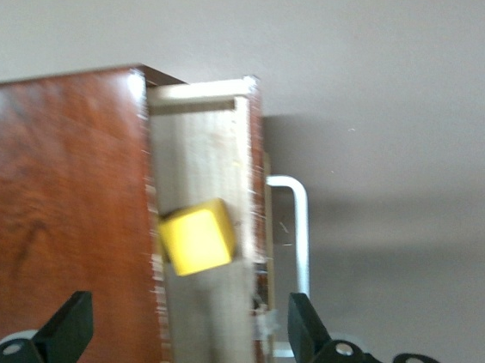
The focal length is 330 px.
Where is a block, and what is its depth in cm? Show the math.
Pixel: (197, 234)
Opposite edges: (189, 207), (208, 269)
Apparent size = √((208 - 189)² + (269 - 207)²) = 65 px
True size ≈ 5.3 cm
Depth = focal length × true size / apparent size = 330 × 5.3 / 65 = 26.9 cm
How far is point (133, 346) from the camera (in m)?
0.27
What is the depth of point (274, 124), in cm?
42.2
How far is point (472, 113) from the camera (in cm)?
37.2
